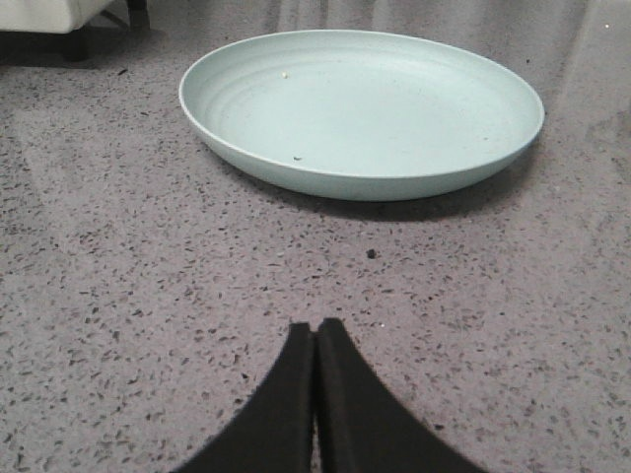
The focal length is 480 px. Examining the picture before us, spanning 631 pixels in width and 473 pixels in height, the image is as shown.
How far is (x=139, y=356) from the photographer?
16.1 centimetres

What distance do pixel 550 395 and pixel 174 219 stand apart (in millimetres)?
164

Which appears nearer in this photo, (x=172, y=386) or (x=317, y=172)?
(x=172, y=386)

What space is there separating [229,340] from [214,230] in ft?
0.204

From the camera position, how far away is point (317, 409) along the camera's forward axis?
9.3 centimetres

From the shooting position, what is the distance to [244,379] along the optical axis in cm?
15.5

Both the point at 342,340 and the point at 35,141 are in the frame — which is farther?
the point at 35,141

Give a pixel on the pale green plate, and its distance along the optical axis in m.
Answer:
[365,109], 0.309 m

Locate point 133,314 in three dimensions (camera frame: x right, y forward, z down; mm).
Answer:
(-67, 174, 32)

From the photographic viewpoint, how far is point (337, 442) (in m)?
0.068

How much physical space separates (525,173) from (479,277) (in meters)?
0.094

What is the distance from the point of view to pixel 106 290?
7.21 inches

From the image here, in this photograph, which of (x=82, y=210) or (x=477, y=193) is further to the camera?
(x=477, y=193)

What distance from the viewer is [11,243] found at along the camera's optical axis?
0.660 ft

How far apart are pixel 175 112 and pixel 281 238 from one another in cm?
14.1

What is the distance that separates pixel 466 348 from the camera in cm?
16.9

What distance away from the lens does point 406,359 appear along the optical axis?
0.539 ft

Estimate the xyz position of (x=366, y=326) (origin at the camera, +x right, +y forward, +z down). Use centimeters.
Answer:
(1.7, 17.5, 3.6)
